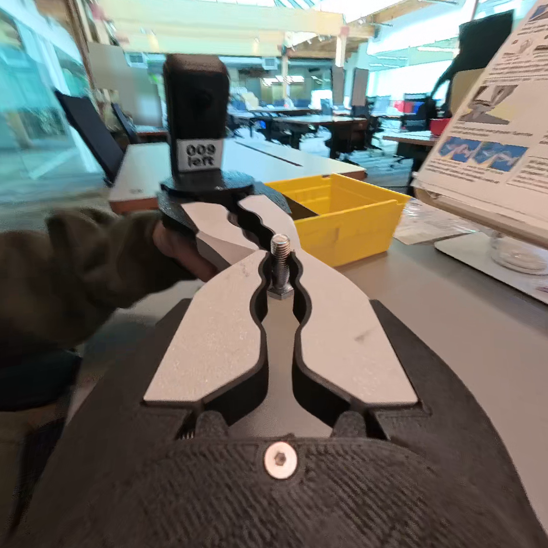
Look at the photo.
**From where the camera sits, does the point at (328, 385) lie nearer than the point at (2, 125)?**
yes

**Distance of the point at (504, 19) from the lens, in meters?**
1.248

**Depth reading at the point at (25, 433), in meters?**
0.236

**I want to know how far the point at (400, 158) is from the camera. Give it in meters.**
4.844

**Say which is nearer to the lens: the point at (525, 367) or the point at (162, 189).**
point at (162, 189)

**So how far is the point at (504, 19) from the point at (162, 189), in meters?**
1.939

